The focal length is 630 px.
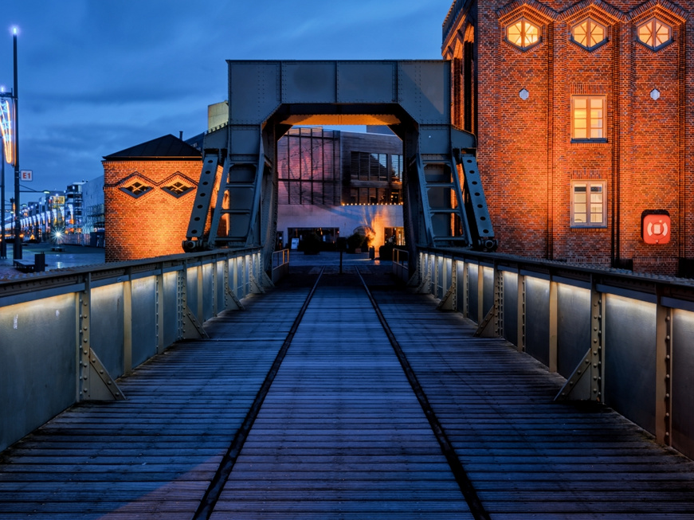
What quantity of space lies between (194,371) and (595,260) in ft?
62.0

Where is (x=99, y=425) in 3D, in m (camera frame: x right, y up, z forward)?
(-2.20, -1.46, 5.58)

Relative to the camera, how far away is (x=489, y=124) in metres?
22.6

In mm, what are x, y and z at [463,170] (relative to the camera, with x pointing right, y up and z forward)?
(3933, 3036, 21127)

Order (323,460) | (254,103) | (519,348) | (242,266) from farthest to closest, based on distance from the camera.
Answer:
1. (254,103)
2. (242,266)
3. (519,348)
4. (323,460)

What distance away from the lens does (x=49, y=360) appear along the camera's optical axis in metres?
5.59

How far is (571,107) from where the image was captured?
2288cm

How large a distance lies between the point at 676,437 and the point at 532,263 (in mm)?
3339

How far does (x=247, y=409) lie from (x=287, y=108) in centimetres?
1709

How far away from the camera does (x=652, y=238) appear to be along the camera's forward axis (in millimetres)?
22941

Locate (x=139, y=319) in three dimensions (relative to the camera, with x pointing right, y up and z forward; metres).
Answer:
(-2.61, -0.75, 7.90)

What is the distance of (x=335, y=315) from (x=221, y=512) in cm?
936

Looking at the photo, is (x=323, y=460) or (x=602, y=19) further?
(x=602, y=19)

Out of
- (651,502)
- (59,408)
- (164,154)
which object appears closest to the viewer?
(651,502)

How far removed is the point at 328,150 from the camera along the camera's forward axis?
5459cm

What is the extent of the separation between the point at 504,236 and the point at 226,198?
11.8 m

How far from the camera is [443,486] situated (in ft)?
14.1

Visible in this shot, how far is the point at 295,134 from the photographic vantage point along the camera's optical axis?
53.3 meters

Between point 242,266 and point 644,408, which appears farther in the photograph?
point 242,266

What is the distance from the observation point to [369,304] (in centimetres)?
1517

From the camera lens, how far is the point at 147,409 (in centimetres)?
610

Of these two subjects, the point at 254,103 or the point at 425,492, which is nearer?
the point at 425,492

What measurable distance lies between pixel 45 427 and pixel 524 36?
2161cm
